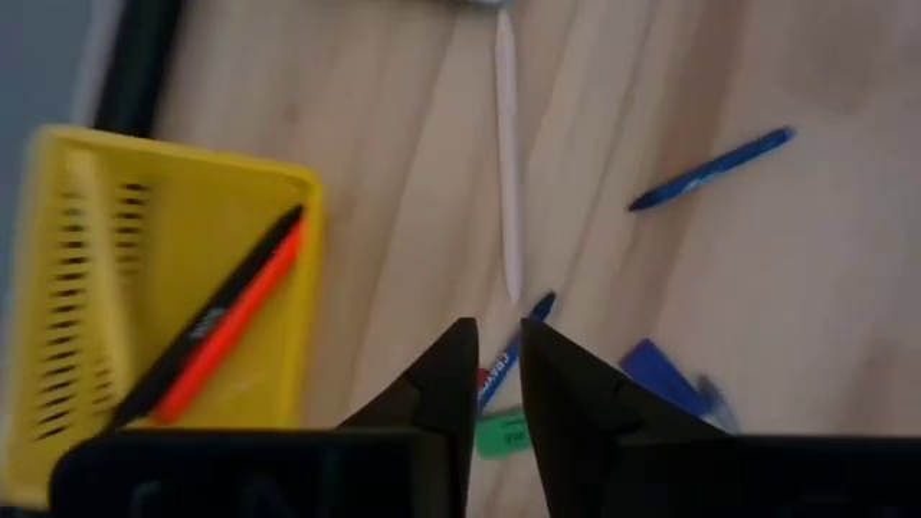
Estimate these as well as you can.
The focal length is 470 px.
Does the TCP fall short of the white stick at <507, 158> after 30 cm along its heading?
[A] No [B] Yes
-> A
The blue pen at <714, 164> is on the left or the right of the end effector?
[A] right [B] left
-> A
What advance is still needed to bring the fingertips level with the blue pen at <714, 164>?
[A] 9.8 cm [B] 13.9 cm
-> B
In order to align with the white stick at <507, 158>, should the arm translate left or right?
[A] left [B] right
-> B
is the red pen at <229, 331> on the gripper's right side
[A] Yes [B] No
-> B
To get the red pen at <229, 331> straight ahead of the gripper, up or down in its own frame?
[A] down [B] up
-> A
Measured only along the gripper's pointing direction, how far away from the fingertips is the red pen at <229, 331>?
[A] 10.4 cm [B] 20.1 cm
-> A
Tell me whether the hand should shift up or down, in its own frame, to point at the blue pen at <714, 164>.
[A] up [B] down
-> A
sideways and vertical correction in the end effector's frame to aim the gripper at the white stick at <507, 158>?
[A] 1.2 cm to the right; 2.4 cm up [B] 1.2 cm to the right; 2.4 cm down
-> A
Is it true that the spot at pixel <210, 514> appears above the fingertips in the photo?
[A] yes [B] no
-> B
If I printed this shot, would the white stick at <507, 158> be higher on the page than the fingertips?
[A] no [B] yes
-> B
